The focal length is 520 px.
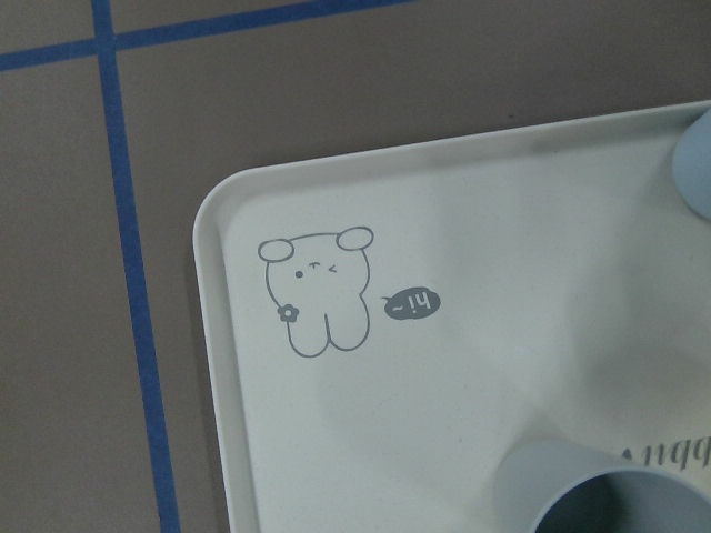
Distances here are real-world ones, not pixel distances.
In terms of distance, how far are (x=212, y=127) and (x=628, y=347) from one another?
0.24 metres

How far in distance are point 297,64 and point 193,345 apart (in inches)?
6.17

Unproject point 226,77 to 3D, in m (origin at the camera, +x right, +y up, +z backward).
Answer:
(-0.069, 0.102, -0.274)

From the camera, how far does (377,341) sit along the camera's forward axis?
260mm

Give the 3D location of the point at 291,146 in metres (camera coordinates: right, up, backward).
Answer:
(-0.034, 0.065, -0.271)

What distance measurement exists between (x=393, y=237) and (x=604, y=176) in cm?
11.2

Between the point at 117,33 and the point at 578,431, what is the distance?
1.038ft

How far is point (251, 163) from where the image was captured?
0.889 feet

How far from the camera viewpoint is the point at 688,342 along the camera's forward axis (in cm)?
25.8

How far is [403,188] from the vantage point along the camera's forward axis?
26.5cm

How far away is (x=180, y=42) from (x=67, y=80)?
6.4 cm

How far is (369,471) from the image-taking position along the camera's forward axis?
0.26 m

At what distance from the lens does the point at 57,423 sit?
0.26 m

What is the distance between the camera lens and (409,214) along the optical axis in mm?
264

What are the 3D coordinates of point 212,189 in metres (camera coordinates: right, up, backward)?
(-0.075, 0.042, -0.270)

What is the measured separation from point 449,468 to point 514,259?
109 millimetres

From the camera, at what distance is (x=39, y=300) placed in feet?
0.88

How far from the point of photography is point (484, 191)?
10.41 inches

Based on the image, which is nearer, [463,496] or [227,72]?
[463,496]
